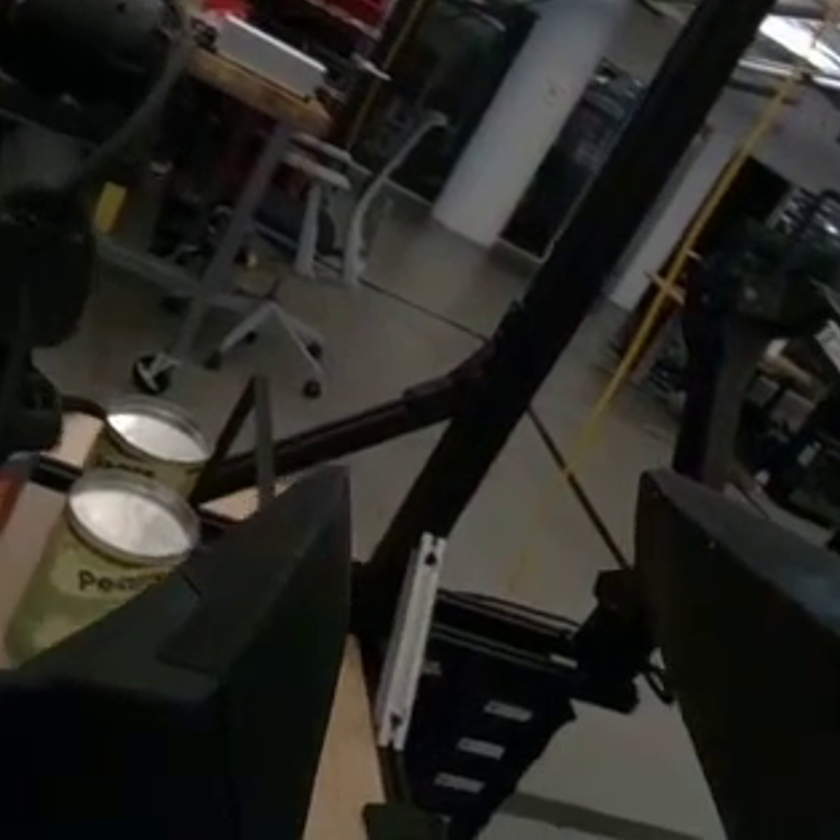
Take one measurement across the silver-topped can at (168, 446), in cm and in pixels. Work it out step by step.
Physical span ≈ 6.3 cm
Edges: (102, 428), (208, 457)
Span in the image = √((208 − 102)² + (457 − 428)²) = 110 px
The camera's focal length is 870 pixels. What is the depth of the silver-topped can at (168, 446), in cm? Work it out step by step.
Distance = focal length × physical span ÷ span in the image = 870 × 6.3 ÷ 110 = 49.8 cm
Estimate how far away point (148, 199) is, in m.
3.25
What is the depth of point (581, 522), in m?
3.46
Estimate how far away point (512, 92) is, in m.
5.35
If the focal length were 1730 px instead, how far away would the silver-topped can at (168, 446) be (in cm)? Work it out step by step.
Distance = focal length × physical span ÷ span in the image = 1730 × 6.3 ÷ 110 = 99.1 cm
